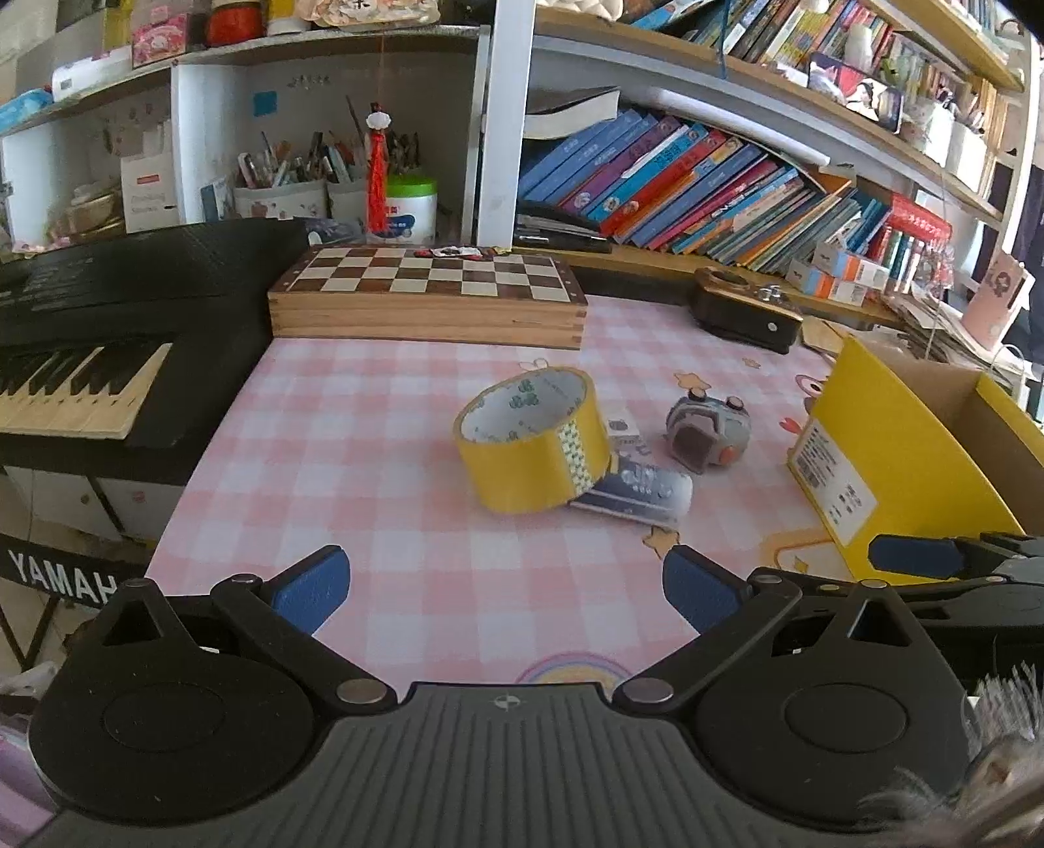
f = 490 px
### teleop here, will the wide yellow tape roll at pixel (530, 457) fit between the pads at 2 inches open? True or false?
False.

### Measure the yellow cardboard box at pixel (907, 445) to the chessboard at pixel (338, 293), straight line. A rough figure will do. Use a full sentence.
The distance of the yellow cardboard box at pixel (907, 445) from the chessboard at pixel (338, 293) is about 17 inches.

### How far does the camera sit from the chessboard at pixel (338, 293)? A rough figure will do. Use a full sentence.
The chessboard at pixel (338, 293) is at a depth of 15 inches.

